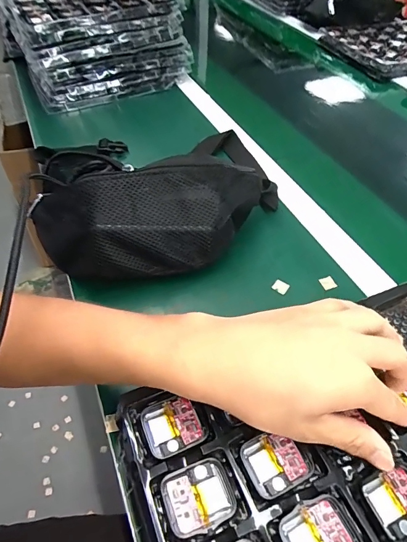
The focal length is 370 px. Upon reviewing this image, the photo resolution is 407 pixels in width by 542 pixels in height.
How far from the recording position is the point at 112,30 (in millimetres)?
622

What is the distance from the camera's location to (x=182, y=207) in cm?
39.2

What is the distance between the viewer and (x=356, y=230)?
0.663 meters

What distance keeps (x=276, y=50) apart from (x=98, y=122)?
70.8cm

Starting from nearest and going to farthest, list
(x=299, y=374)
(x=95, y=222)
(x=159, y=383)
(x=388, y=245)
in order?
(x=299, y=374), (x=159, y=383), (x=95, y=222), (x=388, y=245)

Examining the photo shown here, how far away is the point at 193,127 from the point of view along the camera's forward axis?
29.11 inches

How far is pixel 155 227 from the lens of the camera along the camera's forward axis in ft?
1.250

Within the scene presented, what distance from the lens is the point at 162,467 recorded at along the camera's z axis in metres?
0.242

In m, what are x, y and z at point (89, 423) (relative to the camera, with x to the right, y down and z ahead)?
(-0.301, 0.403, 0.988)

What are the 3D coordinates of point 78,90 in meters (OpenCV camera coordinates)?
(-0.219, -0.317, 0.656)

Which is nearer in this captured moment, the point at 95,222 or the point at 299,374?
the point at 299,374

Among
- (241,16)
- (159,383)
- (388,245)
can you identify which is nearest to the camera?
(159,383)

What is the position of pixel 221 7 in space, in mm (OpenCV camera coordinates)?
(62, -930, 1319)

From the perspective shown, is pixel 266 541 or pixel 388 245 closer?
pixel 266 541

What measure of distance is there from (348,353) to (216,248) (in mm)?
211

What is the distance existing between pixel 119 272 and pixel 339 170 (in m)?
0.429

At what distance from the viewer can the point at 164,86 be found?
2.359 ft

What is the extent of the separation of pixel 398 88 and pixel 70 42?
2.233 feet

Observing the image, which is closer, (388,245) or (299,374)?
(299,374)

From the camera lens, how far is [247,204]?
1.445ft

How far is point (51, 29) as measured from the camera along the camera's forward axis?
576mm

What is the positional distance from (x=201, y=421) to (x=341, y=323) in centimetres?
11.9

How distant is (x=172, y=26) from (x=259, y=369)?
665mm
